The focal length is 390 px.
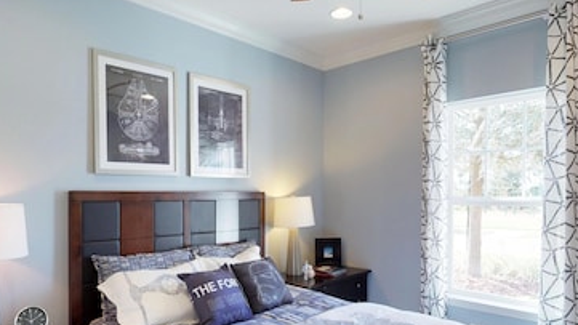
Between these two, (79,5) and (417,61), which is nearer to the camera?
(79,5)

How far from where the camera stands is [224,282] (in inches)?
91.1

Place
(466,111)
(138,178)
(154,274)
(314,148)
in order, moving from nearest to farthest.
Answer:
(154,274) < (138,178) < (466,111) < (314,148)

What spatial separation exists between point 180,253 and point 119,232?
43 centimetres

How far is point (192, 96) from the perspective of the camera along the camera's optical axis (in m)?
3.10

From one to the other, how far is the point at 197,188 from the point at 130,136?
2.17 feet

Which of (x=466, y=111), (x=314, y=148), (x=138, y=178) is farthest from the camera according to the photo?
(x=314, y=148)

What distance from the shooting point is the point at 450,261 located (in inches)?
135

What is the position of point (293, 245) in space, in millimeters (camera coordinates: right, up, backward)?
(37, -770, -3542)

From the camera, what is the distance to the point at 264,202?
362 cm

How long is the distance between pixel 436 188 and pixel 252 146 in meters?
1.62

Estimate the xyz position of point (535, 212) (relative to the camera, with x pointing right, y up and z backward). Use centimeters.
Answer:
(187, -39, -304)

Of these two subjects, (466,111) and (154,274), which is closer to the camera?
(154,274)

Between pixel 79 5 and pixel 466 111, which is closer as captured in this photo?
pixel 79 5

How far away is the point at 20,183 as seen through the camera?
2.23 metres

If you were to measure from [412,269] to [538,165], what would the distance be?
51.2 inches

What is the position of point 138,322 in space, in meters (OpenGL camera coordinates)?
(-0.82, -0.87, -2.04)

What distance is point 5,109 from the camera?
221cm

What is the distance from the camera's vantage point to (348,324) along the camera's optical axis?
2.12 m

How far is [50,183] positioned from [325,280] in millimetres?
2230

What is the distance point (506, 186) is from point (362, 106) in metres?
1.49

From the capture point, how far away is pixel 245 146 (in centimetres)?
349

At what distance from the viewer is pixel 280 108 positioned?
3.87 metres
